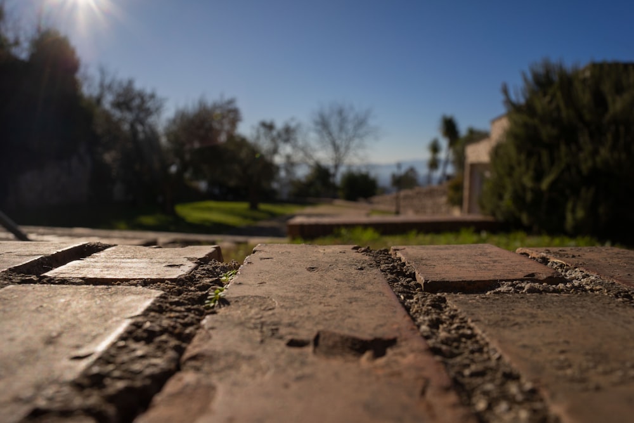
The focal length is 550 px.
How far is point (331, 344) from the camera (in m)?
0.391
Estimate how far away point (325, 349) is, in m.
0.388
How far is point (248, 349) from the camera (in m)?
0.386
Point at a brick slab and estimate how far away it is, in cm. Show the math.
Pixel: (138, 263)
Edge pixels: (44, 273), (222, 255)
Apparent size = sqrt((222 - 44)^2 + (273 - 255)^2) = 179 px
Physical size ≈ 15.5 cm
Depth = focal length * physical size / apparent size = 550 * 15.5 / 179 = 47.6 cm
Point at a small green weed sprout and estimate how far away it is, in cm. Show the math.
Pixel: (220, 290)
Edge pixels: (208, 307), (234, 269)
Apparent size = sqrt((234 - 208)^2 + (307 - 269)^2) = 46 px
Physical size ≈ 3.6 cm
Depth = focal length * physical size / apparent size = 550 * 3.6 / 46 = 43.0 cm
